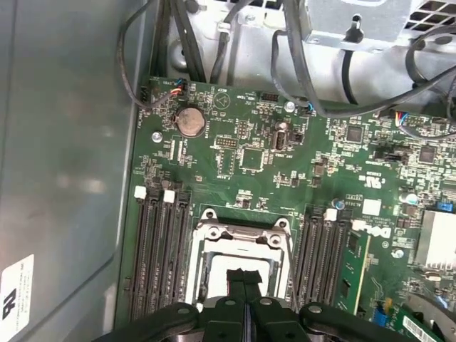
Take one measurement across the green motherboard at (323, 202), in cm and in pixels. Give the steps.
Physical span ≈ 25.0 cm
Endpoints: (128, 202), (450, 203)
Span in pixels = √((450 - 128)² + (203 - 202)²) = 322 px
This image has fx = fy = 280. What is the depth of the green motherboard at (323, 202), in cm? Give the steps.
Depth = focal length × physical span / span in pixels = 280 × 25.0 / 322 = 21.7 cm
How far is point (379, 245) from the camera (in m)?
0.221
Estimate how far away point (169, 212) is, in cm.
21.3
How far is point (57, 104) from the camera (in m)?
0.117
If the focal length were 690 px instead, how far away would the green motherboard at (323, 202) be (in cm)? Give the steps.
Depth = focal length × physical span / span in pixels = 690 × 25.0 / 322 = 53.6 cm
